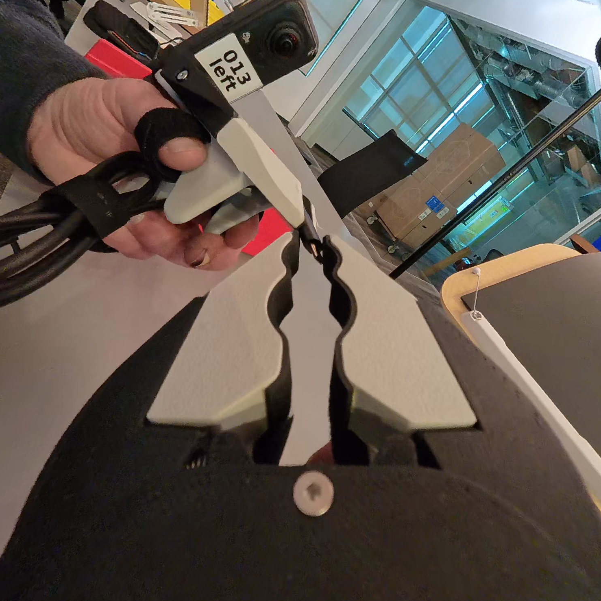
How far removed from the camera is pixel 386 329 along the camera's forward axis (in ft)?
0.279

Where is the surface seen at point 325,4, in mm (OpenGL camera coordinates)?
(355, 4082, -4091)

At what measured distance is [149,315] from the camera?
0.313 metres

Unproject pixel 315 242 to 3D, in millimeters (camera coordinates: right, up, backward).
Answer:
(7, 26, -142)

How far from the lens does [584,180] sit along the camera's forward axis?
13.603ft

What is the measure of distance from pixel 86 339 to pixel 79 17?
2.806ft

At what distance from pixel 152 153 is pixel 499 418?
0.169 metres

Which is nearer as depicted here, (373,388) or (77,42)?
(373,388)

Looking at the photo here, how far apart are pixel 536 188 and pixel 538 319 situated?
18.683ft

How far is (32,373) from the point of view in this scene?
0.741ft

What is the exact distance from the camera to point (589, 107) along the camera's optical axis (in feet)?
4.797

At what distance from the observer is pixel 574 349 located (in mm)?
379

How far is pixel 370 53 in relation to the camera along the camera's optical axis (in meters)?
4.506

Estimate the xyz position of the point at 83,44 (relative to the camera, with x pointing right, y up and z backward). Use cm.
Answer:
(-42.8, 51.0, -61.6)

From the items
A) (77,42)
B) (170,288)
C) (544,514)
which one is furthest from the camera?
(77,42)

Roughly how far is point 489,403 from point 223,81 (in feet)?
0.811

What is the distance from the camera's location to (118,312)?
29.4cm

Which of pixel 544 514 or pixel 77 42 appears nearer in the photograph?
pixel 544 514

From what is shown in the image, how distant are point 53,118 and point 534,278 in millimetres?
534

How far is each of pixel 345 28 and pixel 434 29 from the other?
1.385 metres

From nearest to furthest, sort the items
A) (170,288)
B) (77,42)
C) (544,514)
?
(544,514), (170,288), (77,42)

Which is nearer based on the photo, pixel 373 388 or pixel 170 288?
pixel 373 388

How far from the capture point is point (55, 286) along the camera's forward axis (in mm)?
272
